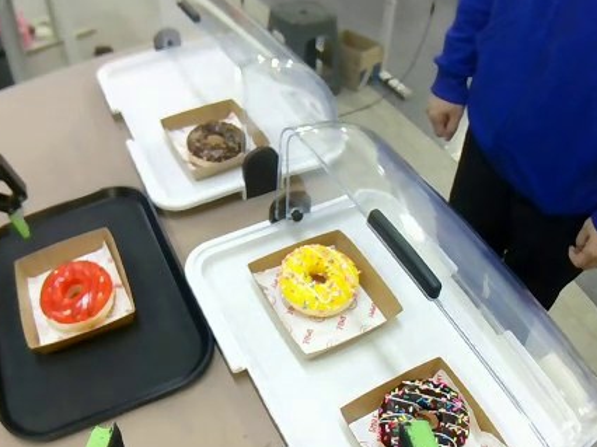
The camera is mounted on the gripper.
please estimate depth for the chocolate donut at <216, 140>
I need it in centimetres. About 76.2 centimeters
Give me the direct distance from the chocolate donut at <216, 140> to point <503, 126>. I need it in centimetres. About 44.4 centimeters
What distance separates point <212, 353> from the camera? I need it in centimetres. About 53.7 centimeters
